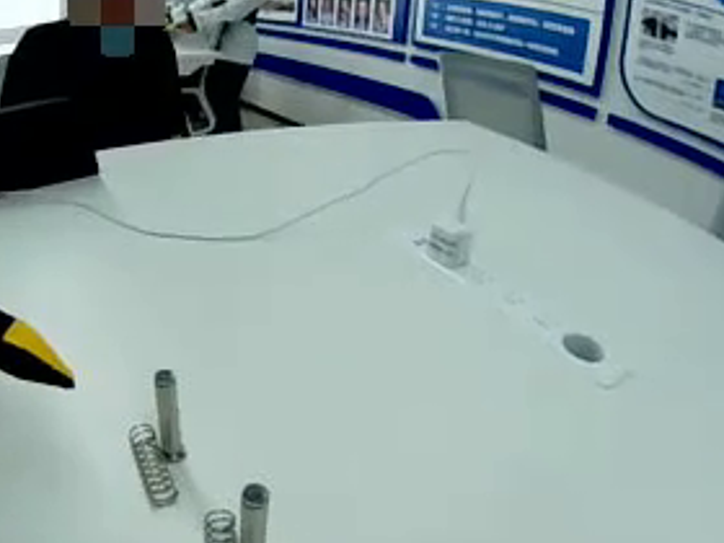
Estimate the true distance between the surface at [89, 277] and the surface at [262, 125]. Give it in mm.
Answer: Roughly 4096 millimetres.
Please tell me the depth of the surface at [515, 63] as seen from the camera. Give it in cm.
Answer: It's roughly 170.2 centimetres from the lens.
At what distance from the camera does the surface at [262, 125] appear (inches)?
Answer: It's about 169.7 inches away.
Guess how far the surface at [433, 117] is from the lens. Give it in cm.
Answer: The camera is 293.0 centimetres from the surface at [433, 117].
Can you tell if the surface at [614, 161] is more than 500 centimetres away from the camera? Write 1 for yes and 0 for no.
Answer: 0
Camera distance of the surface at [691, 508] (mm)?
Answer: It's 288 millimetres away.
